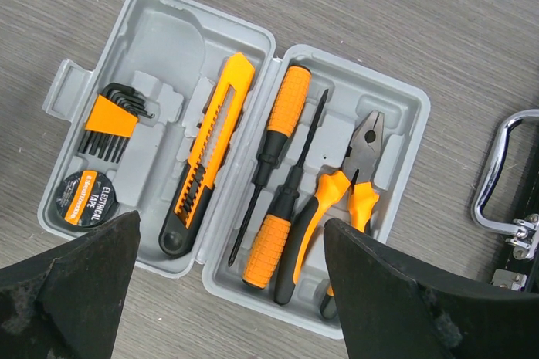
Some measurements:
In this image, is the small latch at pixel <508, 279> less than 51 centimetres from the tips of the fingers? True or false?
True.
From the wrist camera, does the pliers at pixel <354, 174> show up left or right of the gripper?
Looks like right.
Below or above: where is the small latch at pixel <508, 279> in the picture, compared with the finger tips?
In the picture, the small latch at pixel <508, 279> is below the finger tips.
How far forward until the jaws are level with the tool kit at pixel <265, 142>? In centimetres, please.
The tool kit at pixel <265, 142> is 10.7 centimetres ahead.
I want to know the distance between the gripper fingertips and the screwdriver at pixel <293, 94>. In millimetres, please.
141 millimetres from the fingertips.
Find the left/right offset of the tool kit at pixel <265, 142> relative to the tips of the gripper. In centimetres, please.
Just about 2.5 centimetres to the right.
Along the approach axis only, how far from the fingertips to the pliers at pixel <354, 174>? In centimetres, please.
Approx. 8.7 centimetres.
